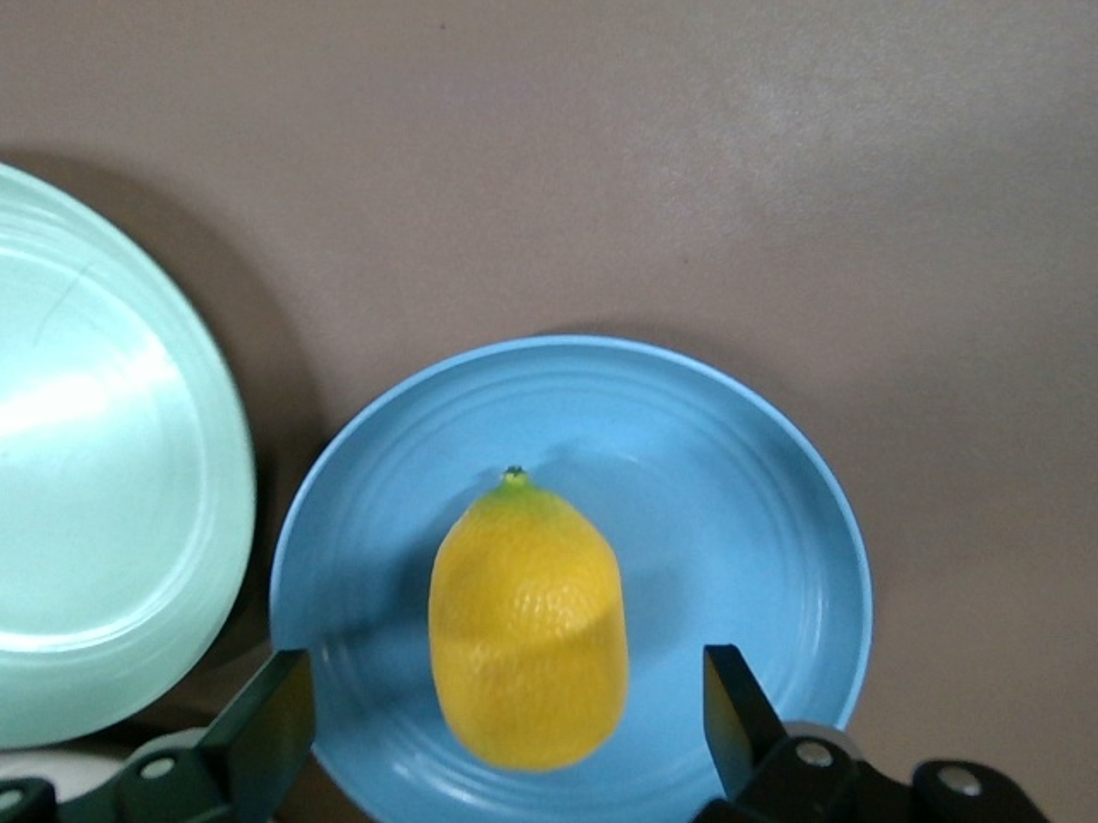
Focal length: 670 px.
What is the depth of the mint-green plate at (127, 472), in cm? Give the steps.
Actual size ≈ 16.3 cm
Edges: (127, 239), (127, 715)
Apparent size = 715 - 239 = 476 px
Distance from the camera = focal length · actual size / apparent size = 670 · 16.3 / 476 = 22.9 cm
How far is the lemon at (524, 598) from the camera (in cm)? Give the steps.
Actual size ≈ 8.5 cm
Edges: (514, 468), (538, 771)
Apparent size = √((538 - 514)² + (771 - 468)²) = 304 px
Distance from the camera = focal length · actual size / apparent size = 670 · 8.5 / 304 = 18.7 cm
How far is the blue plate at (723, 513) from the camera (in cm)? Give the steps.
Actual size ≈ 18.7 cm
Edges: (273, 579), (868, 579)
Apparent size = 868 - 273 = 595 px
Distance from the camera = focal length · actual size / apparent size = 670 · 18.7 / 595 = 21.1 cm
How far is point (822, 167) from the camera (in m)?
0.209
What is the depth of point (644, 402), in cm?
21.0
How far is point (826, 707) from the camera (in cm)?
22.0
